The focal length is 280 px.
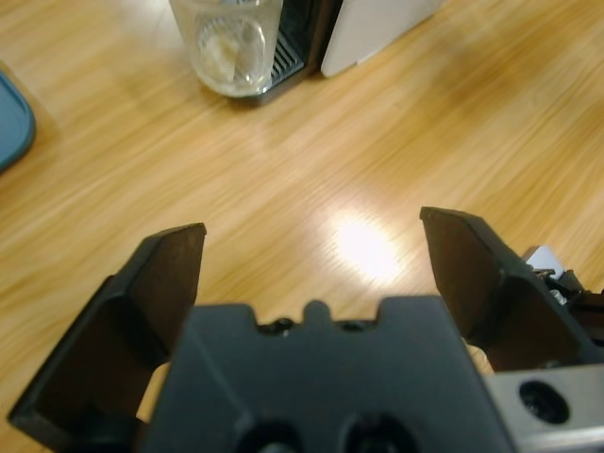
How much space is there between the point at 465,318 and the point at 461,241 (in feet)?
0.082

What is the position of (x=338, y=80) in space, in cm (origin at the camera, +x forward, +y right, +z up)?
(27.8, 3.0, 16.3)

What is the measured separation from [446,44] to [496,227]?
211 millimetres

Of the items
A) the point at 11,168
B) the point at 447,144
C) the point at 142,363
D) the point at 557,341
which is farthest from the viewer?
the point at 447,144

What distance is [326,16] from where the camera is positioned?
0.199m

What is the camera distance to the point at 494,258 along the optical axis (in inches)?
3.04

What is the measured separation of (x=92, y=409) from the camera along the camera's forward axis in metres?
0.062

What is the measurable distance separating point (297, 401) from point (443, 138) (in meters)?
0.325

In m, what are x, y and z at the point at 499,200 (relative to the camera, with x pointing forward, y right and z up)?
(0.305, 0.209, 0.048)

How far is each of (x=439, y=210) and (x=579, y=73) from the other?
0.448 metres

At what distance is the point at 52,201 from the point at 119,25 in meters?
0.162

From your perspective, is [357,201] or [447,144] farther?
[447,144]

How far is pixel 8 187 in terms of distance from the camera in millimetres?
208

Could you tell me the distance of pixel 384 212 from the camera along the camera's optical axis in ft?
0.903

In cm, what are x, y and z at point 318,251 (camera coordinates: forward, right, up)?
(25.8, 0.9, -0.6)

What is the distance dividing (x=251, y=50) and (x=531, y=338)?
0.702ft

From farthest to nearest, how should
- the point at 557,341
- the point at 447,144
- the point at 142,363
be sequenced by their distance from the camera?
the point at 447,144 → the point at 142,363 → the point at 557,341

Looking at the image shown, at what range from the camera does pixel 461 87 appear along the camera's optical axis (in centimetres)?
31.0

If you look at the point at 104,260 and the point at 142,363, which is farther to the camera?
the point at 104,260

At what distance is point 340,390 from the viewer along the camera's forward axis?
0.143ft

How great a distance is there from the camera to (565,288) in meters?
0.263

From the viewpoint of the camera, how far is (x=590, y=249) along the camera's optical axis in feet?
1.073

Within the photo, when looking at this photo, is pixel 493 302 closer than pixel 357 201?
Yes
